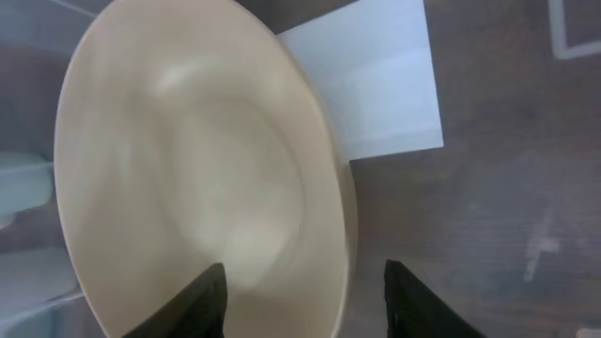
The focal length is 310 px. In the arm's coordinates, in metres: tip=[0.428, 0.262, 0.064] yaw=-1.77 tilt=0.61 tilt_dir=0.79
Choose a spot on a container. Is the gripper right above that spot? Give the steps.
Container: at (235, 178)
Where the gripper would land: (367, 223)
Error right in the image ≈ -0.076 m
Error up in the image ≈ 0.018 m
Image right, in the arm's axes = (cos(yaw), sin(yaw)) = (cos(-1.77), sin(-1.77)) = (-0.198, -0.980)
Image up, in the arm's axes = (-sin(yaw), cos(yaw)) = (0.980, -0.198)
Move = error right · image right + error up · image up = -0.076 · (-0.198, -0.980) + 0.018 · (0.980, -0.198) = (0.033, 0.071) m
New position = tip + move = (0.428, 0.262) + (0.033, 0.071) = (0.461, 0.333) m
Length of the move = √(0.033² + 0.071²) = 0.078 m
Lined up (within 0.02 m)? 0.078 ≥ 0.02, so no
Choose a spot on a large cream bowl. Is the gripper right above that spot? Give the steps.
Large cream bowl: at (189, 160)
Where the gripper would land: (367, 223)
Error right in the image ≈ -0.113 m
Error up in the image ≈ 0.028 m
Image right, in the arm's axes = (cos(yaw), sin(yaw)) = (cos(-1.77), sin(-1.77)) = (-0.198, -0.980)
Image up, in the arm's axes = (-sin(yaw), cos(yaw)) = (0.980, -0.198)
Move = error right · image right + error up · image up = -0.113 · (-0.198, -0.980) + 0.028 · (0.980, -0.198) = (0.050, 0.105) m
New position = tip + move = (0.428, 0.262) + (0.050, 0.105) = (0.478, 0.367) m
Length of the move = √(0.050² + 0.105²) = 0.116 m
Lined up (within 0.02 m)? 0.116 ≥ 0.02, so no
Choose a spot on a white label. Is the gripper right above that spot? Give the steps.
White label: at (376, 85)
Where the gripper would land: (367, 223)
Error right in the image ≈ 0.003 m
Error up in the image ≈ 0.068 m
Image right, in the arm's axes = (cos(yaw), sin(yaw)) = (cos(-1.77), sin(-1.77)) = (-0.198, -0.980)
Image up, in the arm's axes = (-sin(yaw), cos(yaw)) = (0.980, -0.198)
Move = error right · image right + error up · image up = 0.003 · (-0.198, -0.980) + 0.068 · (0.980, -0.198) = (0.066, -0.016) m
New position = tip + move = (0.428, 0.262) + (0.066, -0.016) = (0.494, 0.246) m
Length of the move = √(0.066² + (-0.016)²) = 0.068 m
Lined up (within 0.02 m)? 0.068 ≥ 0.02, so no
